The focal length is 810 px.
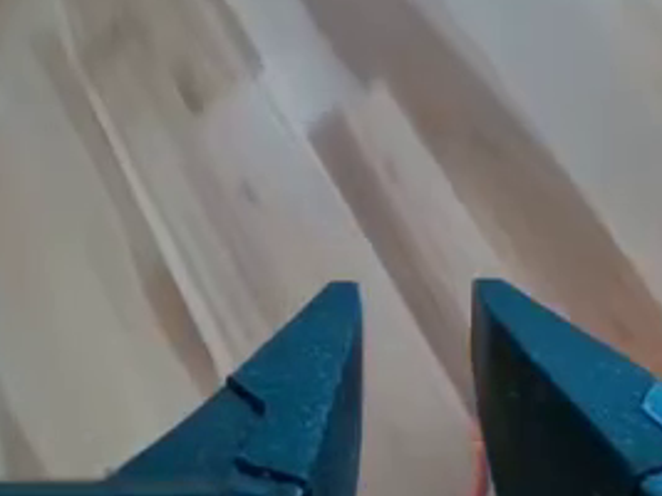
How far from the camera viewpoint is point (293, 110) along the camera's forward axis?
1.236ft

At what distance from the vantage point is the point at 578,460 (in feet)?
0.23

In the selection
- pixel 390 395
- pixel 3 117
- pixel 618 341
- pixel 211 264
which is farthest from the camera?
pixel 3 117

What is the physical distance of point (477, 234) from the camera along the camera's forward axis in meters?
0.34

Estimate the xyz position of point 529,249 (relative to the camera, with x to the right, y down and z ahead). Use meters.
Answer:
(0.083, 0.000, 0.335)

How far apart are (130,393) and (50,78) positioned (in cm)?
17.2

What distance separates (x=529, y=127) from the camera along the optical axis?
0.34 meters

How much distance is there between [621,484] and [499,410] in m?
0.03

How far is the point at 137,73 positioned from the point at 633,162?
0.798ft

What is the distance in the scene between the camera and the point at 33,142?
0.42m

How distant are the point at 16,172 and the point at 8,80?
0.175 feet

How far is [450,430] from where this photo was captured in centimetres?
33.4

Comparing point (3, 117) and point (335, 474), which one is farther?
point (3, 117)

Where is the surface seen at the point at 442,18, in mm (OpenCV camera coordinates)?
(52, -106, 362)

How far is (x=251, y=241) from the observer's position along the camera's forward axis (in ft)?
1.22

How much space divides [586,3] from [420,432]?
198 mm

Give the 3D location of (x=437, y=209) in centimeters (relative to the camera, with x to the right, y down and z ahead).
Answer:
(4.7, -1.7, 34.9)

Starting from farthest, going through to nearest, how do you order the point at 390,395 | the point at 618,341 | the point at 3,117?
the point at 3,117
the point at 390,395
the point at 618,341

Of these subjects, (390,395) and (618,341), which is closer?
(618,341)

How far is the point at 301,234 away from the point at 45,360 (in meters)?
0.14

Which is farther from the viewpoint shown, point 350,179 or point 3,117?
point 3,117

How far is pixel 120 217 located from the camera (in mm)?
395

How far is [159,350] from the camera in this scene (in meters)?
0.38
